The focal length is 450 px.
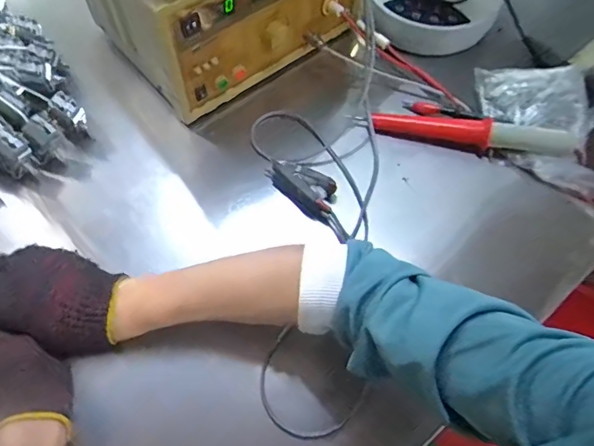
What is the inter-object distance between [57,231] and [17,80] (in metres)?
0.207

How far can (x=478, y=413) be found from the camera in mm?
298

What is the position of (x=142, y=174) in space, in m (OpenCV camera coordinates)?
(-0.196, -0.062, 0.562)

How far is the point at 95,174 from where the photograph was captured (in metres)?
0.568

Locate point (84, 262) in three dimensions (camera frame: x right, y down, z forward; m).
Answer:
(-0.226, 0.042, 0.472)

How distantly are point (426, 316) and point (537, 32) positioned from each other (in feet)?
3.270

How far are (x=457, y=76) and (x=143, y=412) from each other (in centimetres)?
68.3

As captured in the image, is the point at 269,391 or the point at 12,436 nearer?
the point at 12,436

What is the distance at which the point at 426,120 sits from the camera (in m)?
0.606

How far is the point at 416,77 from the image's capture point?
64.7 centimetres

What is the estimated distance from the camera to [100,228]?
53.4 centimetres

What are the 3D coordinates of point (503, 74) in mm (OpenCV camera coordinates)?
(283, -204, 634)

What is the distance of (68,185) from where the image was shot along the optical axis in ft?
1.846

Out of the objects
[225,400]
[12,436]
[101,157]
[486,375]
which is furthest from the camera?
[101,157]

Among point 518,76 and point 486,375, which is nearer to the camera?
point 486,375

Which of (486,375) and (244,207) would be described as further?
(244,207)

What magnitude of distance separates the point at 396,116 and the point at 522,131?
0.154m

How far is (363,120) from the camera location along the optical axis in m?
0.607

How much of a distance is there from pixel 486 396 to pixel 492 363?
2.1 centimetres

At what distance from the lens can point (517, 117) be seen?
60.5 centimetres

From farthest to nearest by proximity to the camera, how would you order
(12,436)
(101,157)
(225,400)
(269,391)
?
(101,157) → (225,400) → (269,391) → (12,436)

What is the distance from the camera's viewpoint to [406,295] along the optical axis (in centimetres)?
34.5

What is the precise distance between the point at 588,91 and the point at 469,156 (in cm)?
21.7
